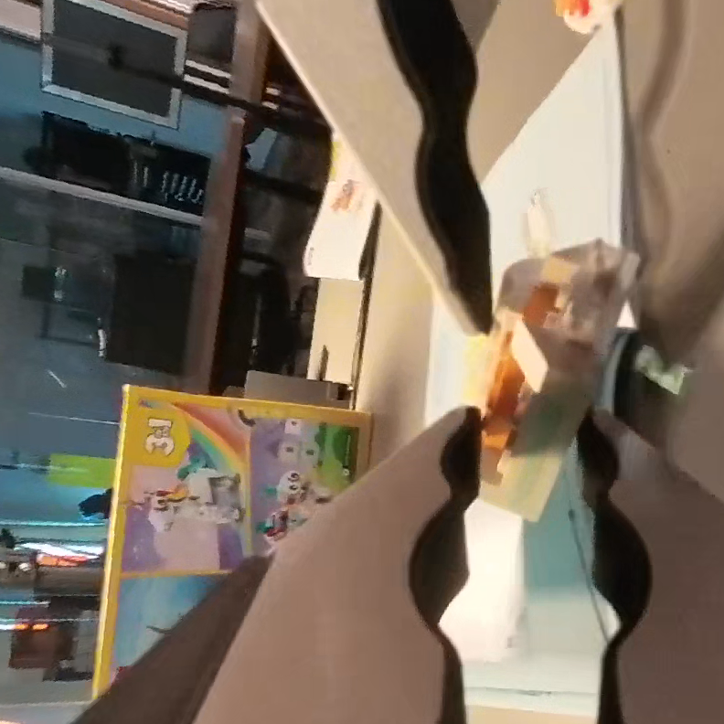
> What is the distance between the camera and the white-and-orange model at (537, 370)? Reply in plain English.
From where the picture was taken, the white-and-orange model at (537, 370) is about 12.0 centimeters away.
> Work out how far the spot at (197, 626) is from the camera's viewpoint. Reply in plain English.
From the lens, the spot at (197, 626) is about 8.7 centimeters away.
> Which of the spot at (651, 79) and the spot at (335, 720) is at the greater distance from the camera? Reply in plain English.
When the spot at (651, 79) and the spot at (335, 720) are compared by camera distance, the farther is the spot at (651, 79).
> Give the depth of the spot at (122, 714) relative to the camera. Reply in plain English.
The estimated depth of the spot at (122, 714) from the camera is 7.7 centimeters.
